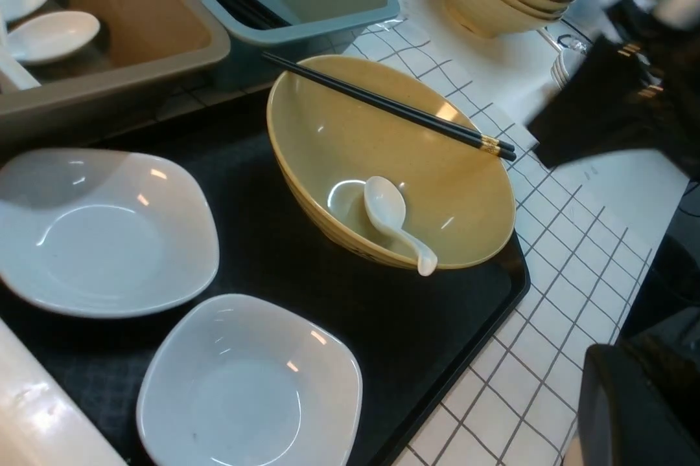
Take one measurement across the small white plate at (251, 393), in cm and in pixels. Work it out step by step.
Real size ~ 13.3 cm
Edges: (144, 380), (361, 380)
Apparent size = 361 - 144 = 217 px
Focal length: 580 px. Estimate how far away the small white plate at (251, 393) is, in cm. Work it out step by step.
Distance = focal length * real size / apparent size = 580 * 13.3 / 217 = 35.5 cm
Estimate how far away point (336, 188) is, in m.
0.538
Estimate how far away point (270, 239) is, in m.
0.470
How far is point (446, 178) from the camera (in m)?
0.561
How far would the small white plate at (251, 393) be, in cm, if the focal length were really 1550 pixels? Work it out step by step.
Distance = focal length * real size / apparent size = 1550 * 13.3 / 217 = 95.0 cm
